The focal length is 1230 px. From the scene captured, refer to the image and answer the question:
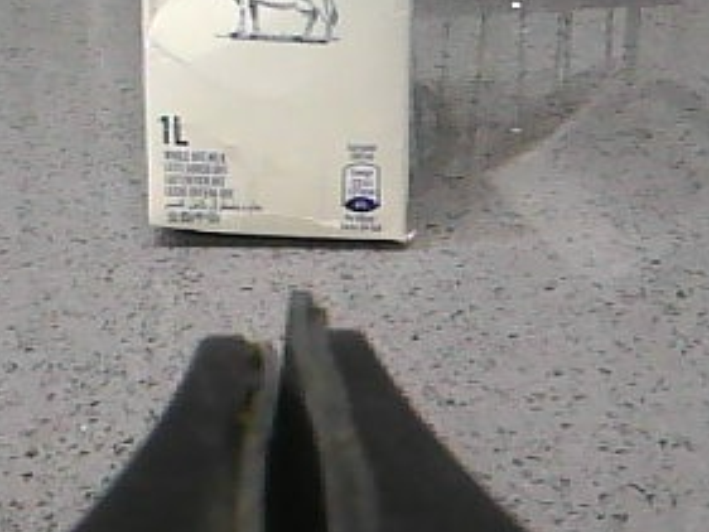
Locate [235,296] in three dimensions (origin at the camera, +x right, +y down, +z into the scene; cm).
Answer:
(-3.2, 0.8, 33.0)

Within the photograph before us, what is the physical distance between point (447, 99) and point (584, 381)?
0.19 metres

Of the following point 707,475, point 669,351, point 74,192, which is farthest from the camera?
point 74,192

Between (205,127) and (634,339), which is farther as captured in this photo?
(205,127)

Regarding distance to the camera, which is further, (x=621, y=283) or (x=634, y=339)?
(x=621, y=283)

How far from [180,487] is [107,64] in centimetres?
44.4

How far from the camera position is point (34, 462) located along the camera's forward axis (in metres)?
0.27

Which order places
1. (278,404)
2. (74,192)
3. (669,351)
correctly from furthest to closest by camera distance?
(74,192) → (669,351) → (278,404)

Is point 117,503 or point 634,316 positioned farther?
point 634,316

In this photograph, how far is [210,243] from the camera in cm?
35.9

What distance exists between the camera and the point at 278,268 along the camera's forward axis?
1.130 ft

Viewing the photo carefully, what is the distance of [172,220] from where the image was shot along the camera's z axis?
1.152 ft

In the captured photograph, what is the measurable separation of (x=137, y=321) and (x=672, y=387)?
5.18 inches

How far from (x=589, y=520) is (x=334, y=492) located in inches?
6.76

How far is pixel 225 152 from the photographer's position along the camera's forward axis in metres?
0.34

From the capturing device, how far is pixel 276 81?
32.9 cm

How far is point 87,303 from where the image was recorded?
0.33m

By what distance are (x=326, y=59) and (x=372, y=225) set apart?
5.2cm

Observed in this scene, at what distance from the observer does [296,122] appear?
0.33 m

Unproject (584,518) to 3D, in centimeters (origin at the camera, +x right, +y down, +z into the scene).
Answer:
(4.4, 4.8, 25.2)

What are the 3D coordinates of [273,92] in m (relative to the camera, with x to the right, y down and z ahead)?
(-0.022, -0.047, 0.330)

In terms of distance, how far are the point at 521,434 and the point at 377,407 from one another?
177 mm

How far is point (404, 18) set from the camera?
32.1cm
